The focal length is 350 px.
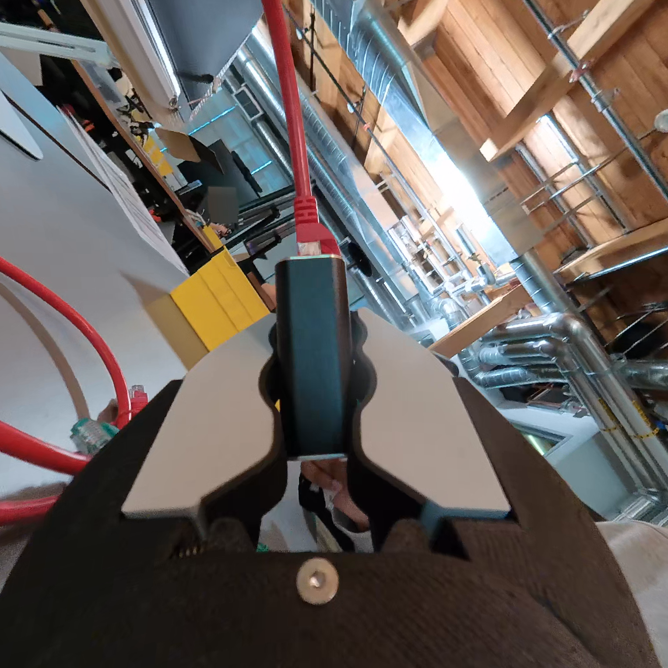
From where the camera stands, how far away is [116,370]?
18.5 cm

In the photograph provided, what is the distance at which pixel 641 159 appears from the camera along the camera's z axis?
192.0 cm

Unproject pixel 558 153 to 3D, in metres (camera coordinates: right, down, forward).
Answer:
(1.802, -1.454, 2.945)

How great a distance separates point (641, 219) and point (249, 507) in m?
3.569

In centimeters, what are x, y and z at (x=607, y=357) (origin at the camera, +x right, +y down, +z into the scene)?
(188.4, 16.9, 250.2)

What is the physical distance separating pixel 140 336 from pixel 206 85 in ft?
0.996

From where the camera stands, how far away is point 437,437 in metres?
0.077

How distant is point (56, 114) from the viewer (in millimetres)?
549

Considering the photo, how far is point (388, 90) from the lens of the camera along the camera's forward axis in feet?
9.457

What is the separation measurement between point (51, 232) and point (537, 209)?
3.864 metres

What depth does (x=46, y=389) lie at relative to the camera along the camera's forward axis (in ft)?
0.505

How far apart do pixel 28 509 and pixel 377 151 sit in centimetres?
535.0

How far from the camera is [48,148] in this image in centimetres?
39.0

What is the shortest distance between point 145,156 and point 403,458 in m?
2.831

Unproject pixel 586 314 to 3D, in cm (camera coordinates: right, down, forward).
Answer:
(215.5, -16.5, 310.2)

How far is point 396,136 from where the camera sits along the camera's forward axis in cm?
461.2

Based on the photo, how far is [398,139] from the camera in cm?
462.9

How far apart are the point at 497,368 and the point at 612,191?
219.8 centimetres
